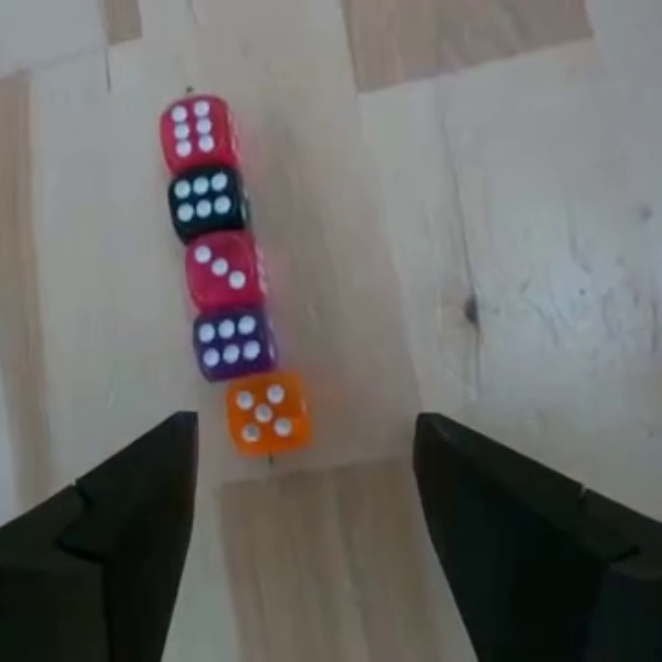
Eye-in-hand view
> Where does the red die seen at 223,258 lie vertically with respect to the gripper's line of approach, according to the wrist camera?
(A) down: 3 cm (B) up: 3 cm
B
> How far is the orange tiny die seen at 263,396 laterally from where the fingertips are? Round it.
Left: 1 cm.
> Is the red die seen at 223,258 on the left or right of the gripper as seen in the photo?
(A) left (B) right
A
